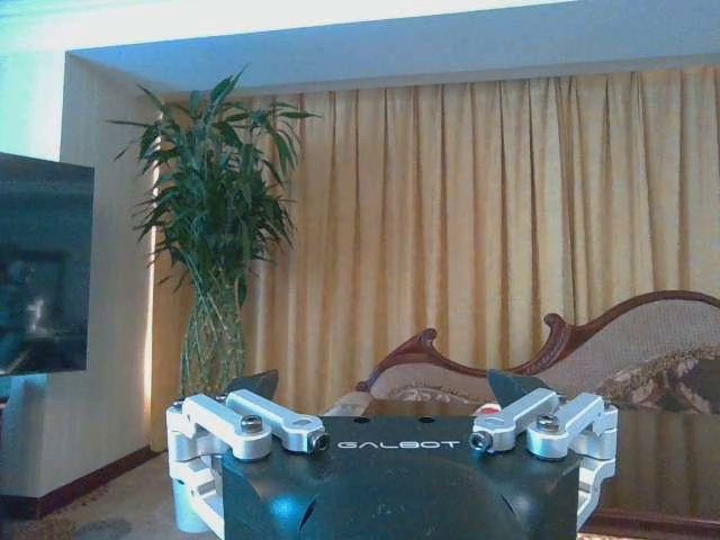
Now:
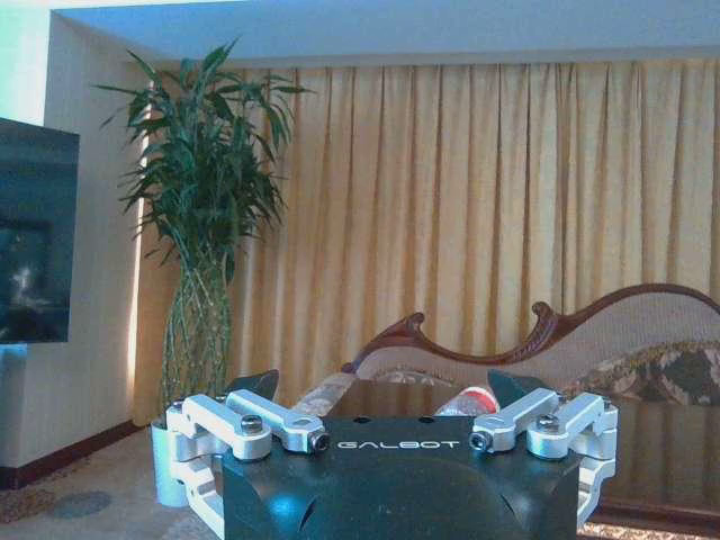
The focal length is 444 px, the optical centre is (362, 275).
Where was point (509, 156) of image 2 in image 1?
[513, 170]
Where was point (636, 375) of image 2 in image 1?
[653, 384]
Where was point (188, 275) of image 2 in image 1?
[202, 299]
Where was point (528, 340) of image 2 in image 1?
[541, 352]
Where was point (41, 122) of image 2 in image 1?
[57, 157]
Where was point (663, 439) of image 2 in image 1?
[683, 450]
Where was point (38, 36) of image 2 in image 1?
[54, 76]
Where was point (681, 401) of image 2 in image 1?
[701, 409]
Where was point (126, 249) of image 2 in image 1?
[141, 276]
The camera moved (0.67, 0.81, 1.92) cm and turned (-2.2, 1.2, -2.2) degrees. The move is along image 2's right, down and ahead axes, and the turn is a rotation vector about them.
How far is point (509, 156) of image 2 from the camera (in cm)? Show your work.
Same point in image 1: (513, 170)
Lens distortion: small
Without the rotation = (513, 170) rotated by (2.2, -1.2, 2.2) degrees = (508, 158)
Shift in y = 158 - 156 = 2 px, too small to triangulate
Depth by eye: about 254.3 cm
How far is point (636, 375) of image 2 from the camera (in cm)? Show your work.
Same point in image 1: (653, 384)
Lens distortion: small
Without the rotation = (653, 384) rotated by (2.2, -1.2, 2.2) degrees = (633, 375)
Shift in x = 633 - 636 = -3 px, too small to triangulate
Depth by eye: about 167.2 cm
